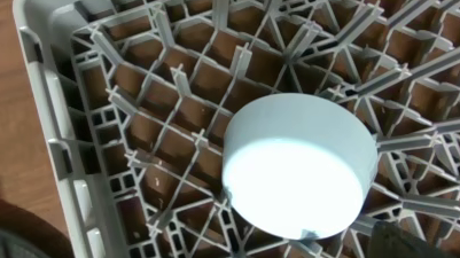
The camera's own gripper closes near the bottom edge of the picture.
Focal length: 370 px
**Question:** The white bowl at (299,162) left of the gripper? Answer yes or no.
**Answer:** no

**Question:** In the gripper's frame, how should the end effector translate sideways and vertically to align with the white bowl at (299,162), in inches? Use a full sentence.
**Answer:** To line the gripper up with the white bowl at (299,162) in its own frame, it should move 3.2 in right and 2.3 in down.

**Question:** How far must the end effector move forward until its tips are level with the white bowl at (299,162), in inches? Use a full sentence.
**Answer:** The axial distance from the jaws to the white bowl at (299,162) is 5.6 in.

